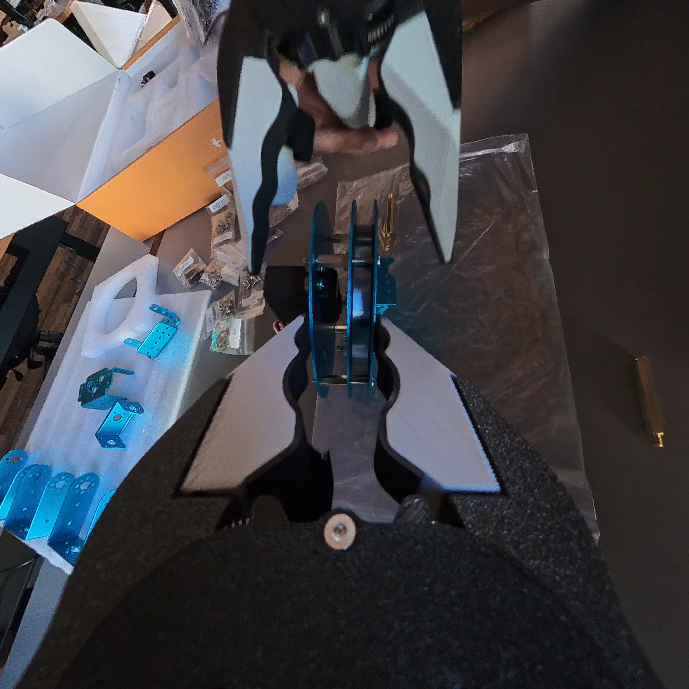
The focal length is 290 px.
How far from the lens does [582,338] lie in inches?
7.11

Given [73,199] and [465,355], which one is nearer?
[465,355]

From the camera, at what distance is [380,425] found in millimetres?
78

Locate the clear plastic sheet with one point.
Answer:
(484, 298)

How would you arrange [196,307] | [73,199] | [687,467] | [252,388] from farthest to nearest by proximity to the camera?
[73,199]
[196,307]
[687,467]
[252,388]

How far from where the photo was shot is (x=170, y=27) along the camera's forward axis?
0.467 meters

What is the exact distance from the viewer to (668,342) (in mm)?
163

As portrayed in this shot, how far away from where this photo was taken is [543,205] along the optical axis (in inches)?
8.52

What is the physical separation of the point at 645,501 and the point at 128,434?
1.413ft

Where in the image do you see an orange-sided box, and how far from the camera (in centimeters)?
[156, 186], 37.2 centimeters

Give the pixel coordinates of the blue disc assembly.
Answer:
(345, 317)

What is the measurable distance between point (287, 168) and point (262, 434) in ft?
0.565

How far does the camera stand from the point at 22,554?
0.336 m

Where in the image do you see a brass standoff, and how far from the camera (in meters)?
(649,401), 0.157 meters

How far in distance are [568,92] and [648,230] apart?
0.472ft

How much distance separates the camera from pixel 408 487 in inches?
2.76

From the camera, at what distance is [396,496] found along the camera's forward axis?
7.7 cm

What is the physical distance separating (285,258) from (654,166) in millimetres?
297

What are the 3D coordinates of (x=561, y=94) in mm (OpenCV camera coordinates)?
(179, -206, 238)

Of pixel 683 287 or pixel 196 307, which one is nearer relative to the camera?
pixel 683 287

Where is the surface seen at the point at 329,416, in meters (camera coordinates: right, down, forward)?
(-0.012, 0.058, 0.234)
